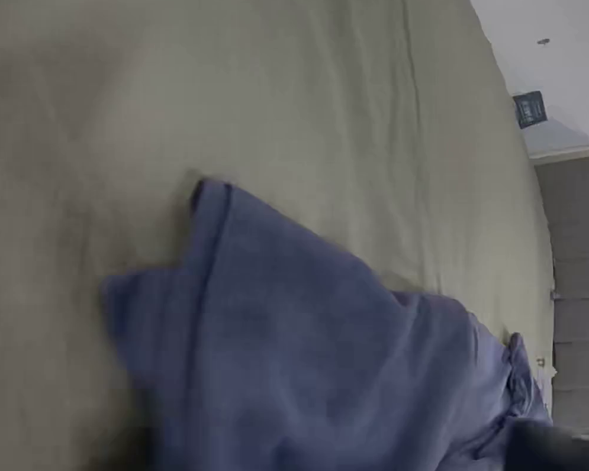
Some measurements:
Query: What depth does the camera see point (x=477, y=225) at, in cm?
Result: About 34.6 centimeters
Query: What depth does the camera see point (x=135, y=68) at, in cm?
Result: About 9.8 centimeters
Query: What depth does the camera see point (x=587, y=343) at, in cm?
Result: About 76.0 centimeters
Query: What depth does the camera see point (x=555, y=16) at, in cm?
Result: About 66.6 centimeters
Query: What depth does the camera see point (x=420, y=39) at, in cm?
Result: About 29.3 centimeters
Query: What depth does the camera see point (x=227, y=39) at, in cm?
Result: About 12.5 centimeters
